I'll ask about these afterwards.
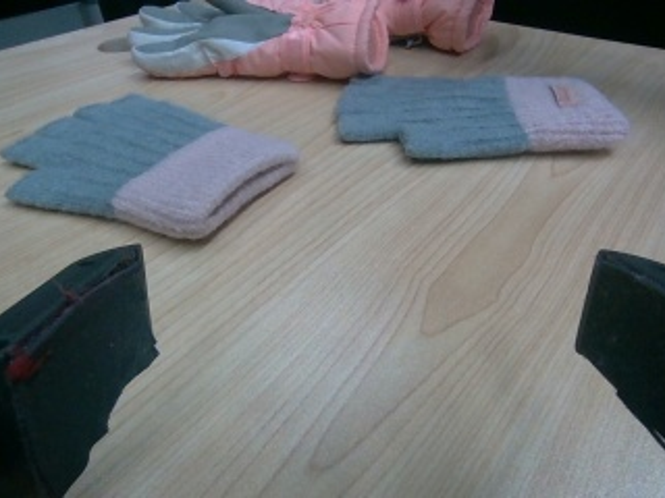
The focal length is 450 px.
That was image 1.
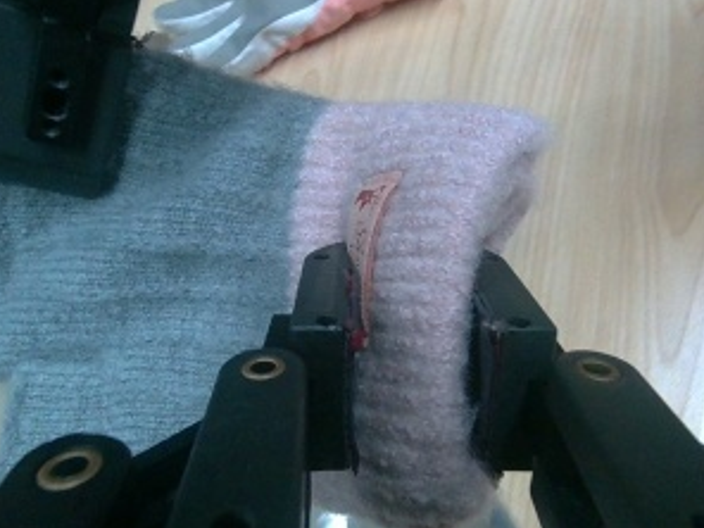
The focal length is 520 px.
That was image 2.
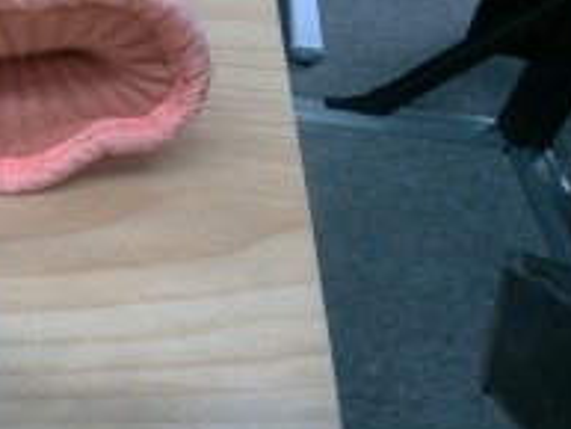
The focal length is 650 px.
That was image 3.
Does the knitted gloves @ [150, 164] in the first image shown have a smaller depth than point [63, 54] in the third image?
nope
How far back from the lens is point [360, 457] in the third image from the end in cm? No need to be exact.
13 cm
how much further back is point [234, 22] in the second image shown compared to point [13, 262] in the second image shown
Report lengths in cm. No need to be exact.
24 cm
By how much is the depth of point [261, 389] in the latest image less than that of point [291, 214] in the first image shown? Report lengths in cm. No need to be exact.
8 cm
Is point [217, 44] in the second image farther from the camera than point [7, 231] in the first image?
yep
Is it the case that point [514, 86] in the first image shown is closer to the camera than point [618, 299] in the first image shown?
nope
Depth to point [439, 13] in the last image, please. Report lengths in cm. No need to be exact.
168 cm
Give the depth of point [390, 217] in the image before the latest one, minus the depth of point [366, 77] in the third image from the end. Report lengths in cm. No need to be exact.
-22 cm
